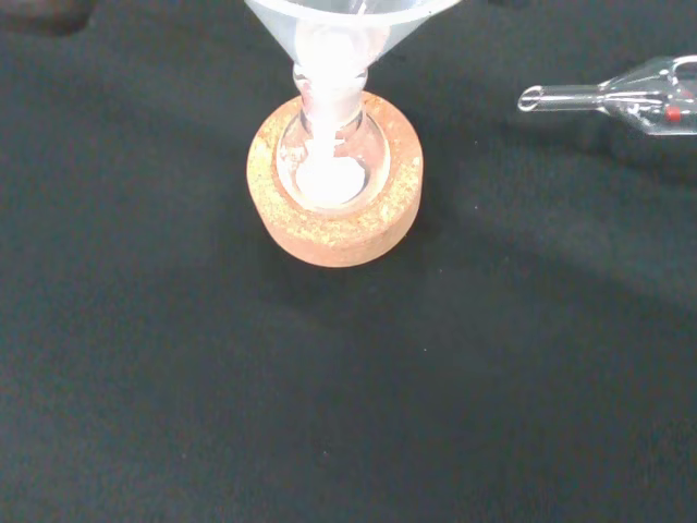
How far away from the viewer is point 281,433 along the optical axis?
0.286 m

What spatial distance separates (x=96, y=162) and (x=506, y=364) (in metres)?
0.222

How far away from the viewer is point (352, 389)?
0.291 meters

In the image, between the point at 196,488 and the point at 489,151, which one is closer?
the point at 196,488

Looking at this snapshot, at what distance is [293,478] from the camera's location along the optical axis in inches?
11.02

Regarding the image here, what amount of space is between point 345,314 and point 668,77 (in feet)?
0.604

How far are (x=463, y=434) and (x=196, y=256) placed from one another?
5.76 inches

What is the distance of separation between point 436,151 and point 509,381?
4.61 inches

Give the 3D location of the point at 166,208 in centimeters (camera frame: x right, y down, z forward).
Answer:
(-9.0, -2.6, 32.5)

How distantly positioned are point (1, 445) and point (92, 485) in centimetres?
4.5

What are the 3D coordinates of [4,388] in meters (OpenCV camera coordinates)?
(-0.154, 0.056, 0.298)

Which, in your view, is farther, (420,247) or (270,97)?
(270,97)

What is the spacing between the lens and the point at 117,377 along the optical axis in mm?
298

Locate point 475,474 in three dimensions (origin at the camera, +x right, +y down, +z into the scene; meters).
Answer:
(0.051, 0.088, 0.277)

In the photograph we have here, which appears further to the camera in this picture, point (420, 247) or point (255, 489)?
point (420, 247)

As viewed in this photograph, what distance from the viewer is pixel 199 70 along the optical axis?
35.2 cm

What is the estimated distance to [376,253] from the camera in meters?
0.306

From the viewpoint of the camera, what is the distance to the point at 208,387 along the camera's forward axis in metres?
0.294

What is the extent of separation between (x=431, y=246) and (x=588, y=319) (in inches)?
3.02

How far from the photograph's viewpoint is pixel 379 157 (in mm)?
293

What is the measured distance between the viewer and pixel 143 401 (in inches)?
11.56

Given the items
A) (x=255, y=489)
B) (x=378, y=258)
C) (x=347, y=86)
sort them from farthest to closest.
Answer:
1. (x=378, y=258)
2. (x=255, y=489)
3. (x=347, y=86)

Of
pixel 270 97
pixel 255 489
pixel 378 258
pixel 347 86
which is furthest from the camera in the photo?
pixel 270 97
